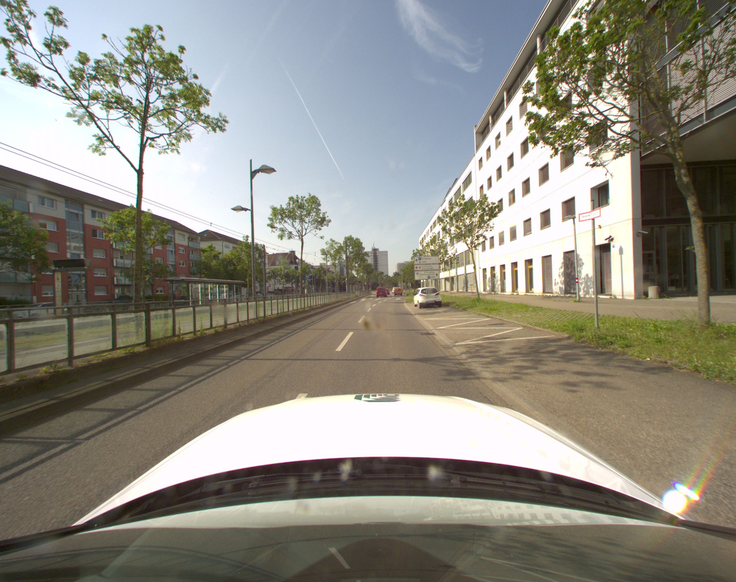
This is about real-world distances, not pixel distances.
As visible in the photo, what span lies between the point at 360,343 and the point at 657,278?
17.4 meters

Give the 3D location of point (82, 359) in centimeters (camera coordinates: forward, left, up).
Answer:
(471, 497, -119)

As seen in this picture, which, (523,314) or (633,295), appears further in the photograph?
(633,295)

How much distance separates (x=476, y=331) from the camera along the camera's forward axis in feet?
29.9

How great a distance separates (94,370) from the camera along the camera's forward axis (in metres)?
4.61

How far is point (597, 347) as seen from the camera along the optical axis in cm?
590

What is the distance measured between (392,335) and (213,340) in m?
5.36

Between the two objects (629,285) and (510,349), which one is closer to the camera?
(510,349)

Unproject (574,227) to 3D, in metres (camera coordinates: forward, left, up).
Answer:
(18.25, -13.32, 4.03)

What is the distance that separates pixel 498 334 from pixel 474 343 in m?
1.53

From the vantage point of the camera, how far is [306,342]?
805 centimetres

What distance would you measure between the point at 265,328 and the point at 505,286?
2727cm

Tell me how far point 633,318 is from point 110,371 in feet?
39.8

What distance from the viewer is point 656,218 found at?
48.3ft

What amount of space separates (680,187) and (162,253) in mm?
63030

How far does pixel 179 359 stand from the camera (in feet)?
18.9

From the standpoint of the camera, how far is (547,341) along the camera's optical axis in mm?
6930

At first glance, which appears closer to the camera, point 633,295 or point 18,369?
point 18,369

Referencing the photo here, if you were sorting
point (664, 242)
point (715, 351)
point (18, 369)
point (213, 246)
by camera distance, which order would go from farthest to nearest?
1. point (213, 246)
2. point (664, 242)
3. point (715, 351)
4. point (18, 369)

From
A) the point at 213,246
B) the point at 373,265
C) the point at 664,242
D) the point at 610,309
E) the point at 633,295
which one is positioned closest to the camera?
the point at 610,309

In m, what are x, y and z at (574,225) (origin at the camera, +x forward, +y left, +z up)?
(18.22, -13.31, 4.17)

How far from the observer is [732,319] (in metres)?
6.95

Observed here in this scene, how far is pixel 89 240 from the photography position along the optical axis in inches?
1484
